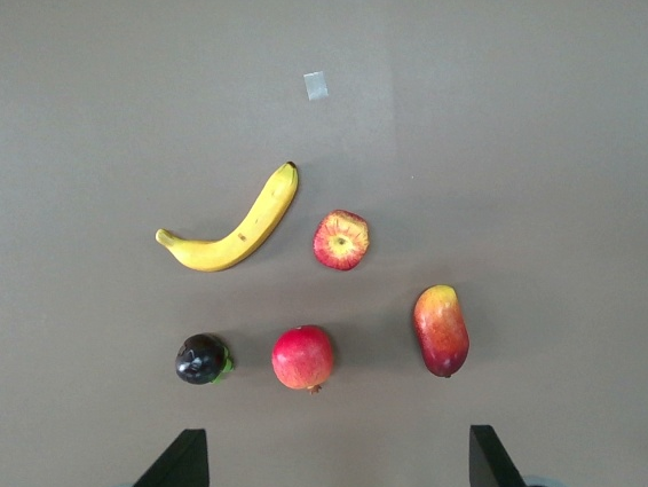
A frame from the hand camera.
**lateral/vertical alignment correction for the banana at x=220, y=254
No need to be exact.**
Left 17 centimetres, then up 5 centimetres

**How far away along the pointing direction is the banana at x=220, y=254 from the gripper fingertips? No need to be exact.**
38 centimetres

